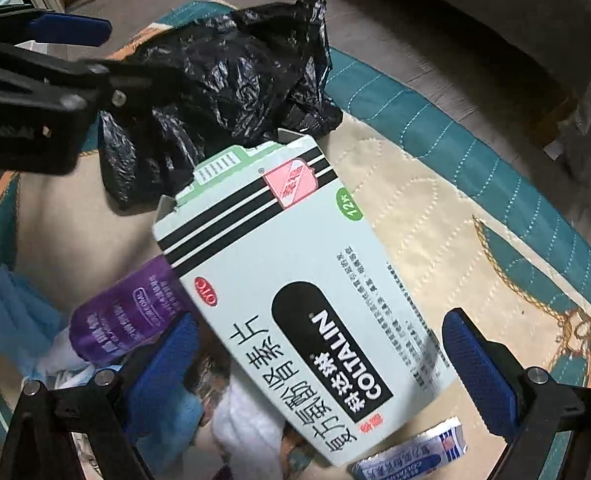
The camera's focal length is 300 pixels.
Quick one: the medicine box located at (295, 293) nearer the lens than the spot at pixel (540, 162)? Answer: yes
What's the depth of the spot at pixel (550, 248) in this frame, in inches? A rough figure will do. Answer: About 5 inches.
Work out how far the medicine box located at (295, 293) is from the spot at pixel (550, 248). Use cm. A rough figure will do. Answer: Roughly 15 centimetres in a straight line.
